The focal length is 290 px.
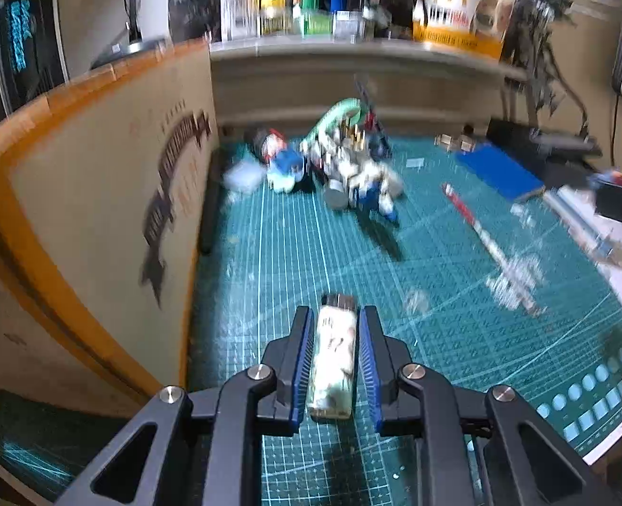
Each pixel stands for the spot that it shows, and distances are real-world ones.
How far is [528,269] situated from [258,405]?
0.248 meters

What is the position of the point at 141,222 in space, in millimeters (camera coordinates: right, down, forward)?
(-85, -14, 130)

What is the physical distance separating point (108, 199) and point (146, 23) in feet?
1.561

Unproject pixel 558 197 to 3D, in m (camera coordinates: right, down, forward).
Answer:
(0.324, -0.071, 0.282)

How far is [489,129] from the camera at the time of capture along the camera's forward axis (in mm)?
408

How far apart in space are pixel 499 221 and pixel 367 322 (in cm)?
23.4

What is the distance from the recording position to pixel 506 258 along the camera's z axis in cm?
21.8

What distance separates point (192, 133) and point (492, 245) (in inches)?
11.25

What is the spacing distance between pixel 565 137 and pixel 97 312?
562 mm

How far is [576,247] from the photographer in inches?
8.82

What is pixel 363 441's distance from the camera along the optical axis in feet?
0.427

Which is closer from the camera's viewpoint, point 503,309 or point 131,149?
point 131,149

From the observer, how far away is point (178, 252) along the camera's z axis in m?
0.181

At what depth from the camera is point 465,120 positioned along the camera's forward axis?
436 mm

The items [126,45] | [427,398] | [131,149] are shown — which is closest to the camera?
[427,398]

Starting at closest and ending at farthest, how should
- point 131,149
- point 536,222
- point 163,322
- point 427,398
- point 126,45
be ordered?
point 427,398 → point 131,149 → point 163,322 → point 536,222 → point 126,45

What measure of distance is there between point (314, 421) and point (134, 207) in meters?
0.141

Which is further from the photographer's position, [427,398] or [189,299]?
[189,299]

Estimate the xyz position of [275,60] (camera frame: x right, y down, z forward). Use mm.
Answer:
(-62, -295, 382)

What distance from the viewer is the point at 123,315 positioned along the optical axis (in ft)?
0.326

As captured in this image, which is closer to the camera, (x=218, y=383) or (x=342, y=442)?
(x=342, y=442)

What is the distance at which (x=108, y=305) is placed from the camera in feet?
0.292

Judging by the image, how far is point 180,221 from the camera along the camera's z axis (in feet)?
0.627
